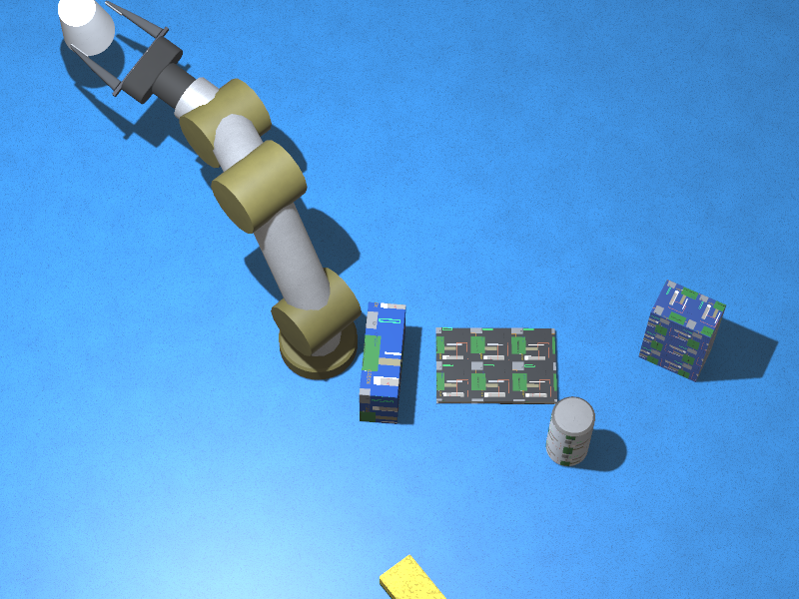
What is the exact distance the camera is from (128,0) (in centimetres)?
332.6

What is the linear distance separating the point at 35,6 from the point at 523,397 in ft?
3.727

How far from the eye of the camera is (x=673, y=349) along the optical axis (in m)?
2.928

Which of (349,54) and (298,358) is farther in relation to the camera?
(349,54)

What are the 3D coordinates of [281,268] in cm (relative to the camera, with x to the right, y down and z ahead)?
(-17.7, -4.7, 279.8)

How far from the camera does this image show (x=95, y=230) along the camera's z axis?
310.5cm

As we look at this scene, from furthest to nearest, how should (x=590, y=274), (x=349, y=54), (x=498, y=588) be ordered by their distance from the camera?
(x=349, y=54) → (x=590, y=274) → (x=498, y=588)

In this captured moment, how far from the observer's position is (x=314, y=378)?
2.972m

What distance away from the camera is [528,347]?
2997mm

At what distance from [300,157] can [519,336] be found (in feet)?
1.638

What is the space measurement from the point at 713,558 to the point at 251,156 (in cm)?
92.4

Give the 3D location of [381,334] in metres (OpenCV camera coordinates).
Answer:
(-0.029, 0.055, 2.906)

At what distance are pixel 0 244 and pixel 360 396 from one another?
68.2cm

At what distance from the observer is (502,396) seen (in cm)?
295.7

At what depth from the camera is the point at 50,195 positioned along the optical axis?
3.136 m

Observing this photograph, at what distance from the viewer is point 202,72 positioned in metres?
3.255

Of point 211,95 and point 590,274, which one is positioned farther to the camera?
point 590,274

